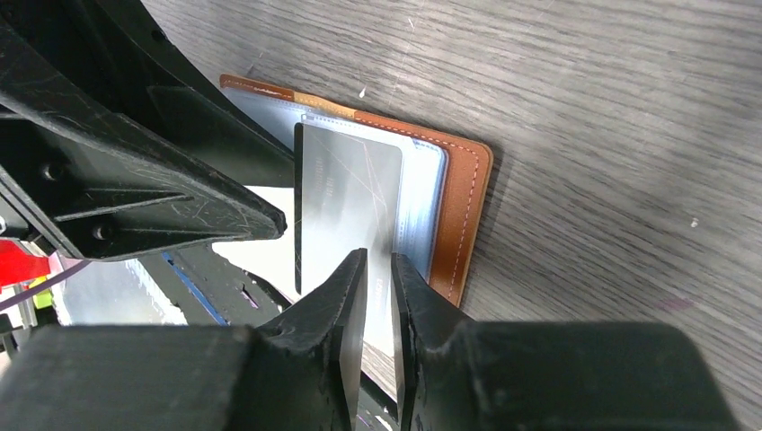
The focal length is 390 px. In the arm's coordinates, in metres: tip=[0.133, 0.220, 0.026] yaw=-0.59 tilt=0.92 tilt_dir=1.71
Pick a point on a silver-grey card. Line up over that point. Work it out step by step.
Silver-grey card: pixel (346, 197)
Where the gripper would land: (382, 257)
Gap right in the picture ≈ -0.017 m
Gap up in the picture ≈ 0.021 m
Picture right, in the arm's axes = (cos(yaw), sin(yaw)) = (cos(-0.59), sin(-0.59)) = (0.831, -0.556)
Picture up, in the arm's axes = (-sin(yaw), cos(yaw)) = (0.556, 0.831)
Move = gap right × picture right + gap up × picture up = -0.017 × (0.831, -0.556) + 0.021 × (0.556, 0.831) = (-0.002, 0.027) m
Target = tip + move = (0.133, 0.220) + (-0.002, 0.027) = (0.131, 0.247) m
Distance to move = √((-0.002)² + 0.027²) = 0.027 m
Lined up before the move (within 0.02 m)? 0.027 ≥ 0.02, so no
